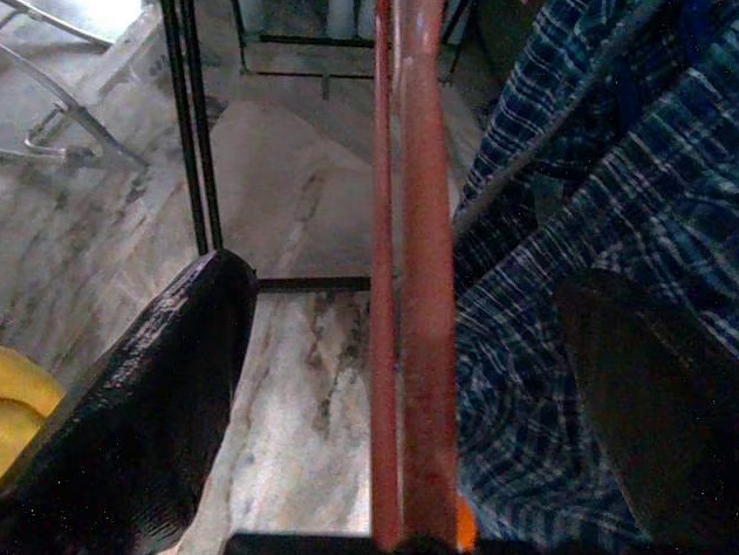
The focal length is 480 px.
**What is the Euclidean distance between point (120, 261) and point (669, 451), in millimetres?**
Just about 922mm.

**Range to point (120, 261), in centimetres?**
About 84.6cm.

